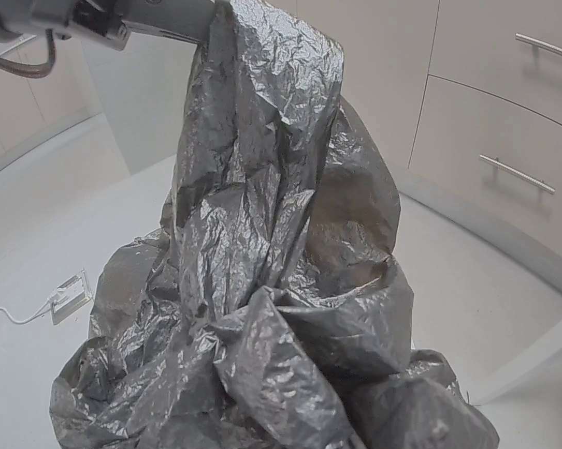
Where along the depth axis is point (490, 228), counting from the camera? (Unit: m) Number only.
Answer: 0.527
Estimate how far point (475, 206) lies from point (439, 207) in the physical scene. (Unit: m) Number only.
Answer: 0.131
Need depth of point (428, 188) from the camera. (Unit: m) Number only.
Answer: 0.629
